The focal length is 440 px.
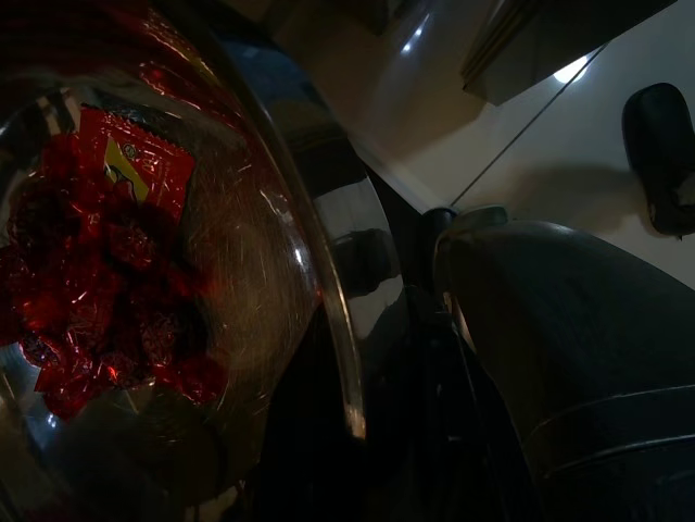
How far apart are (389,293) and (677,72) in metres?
0.669

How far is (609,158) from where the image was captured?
590mm

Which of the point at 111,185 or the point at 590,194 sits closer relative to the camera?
the point at 111,185

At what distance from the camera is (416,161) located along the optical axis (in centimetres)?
62.8

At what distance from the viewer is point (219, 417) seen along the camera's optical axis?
168 mm

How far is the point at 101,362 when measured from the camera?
170mm

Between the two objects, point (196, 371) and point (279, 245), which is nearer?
point (279, 245)

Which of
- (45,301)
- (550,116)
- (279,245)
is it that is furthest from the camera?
(550,116)

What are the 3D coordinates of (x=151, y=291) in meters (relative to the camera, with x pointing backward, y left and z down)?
(-0.160, 0.072, 0.012)

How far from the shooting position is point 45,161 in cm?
16.3

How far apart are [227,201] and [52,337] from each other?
0.097 m

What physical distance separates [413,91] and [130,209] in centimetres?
52.9

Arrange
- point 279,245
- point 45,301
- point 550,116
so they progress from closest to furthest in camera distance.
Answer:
point 279,245
point 45,301
point 550,116

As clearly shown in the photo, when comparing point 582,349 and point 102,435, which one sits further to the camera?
point 102,435

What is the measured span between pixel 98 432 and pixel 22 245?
81 millimetres

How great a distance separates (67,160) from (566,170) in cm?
60.1

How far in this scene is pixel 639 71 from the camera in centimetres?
55.6

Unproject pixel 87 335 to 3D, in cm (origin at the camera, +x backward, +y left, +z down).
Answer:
(-16.5, 9.9, 2.8)

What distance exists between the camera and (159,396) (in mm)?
174

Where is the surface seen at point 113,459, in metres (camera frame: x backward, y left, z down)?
(-0.181, 0.098, 0.082)

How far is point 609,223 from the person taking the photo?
61.1 cm

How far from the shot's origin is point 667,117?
545 mm

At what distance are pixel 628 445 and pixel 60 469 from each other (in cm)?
21.0
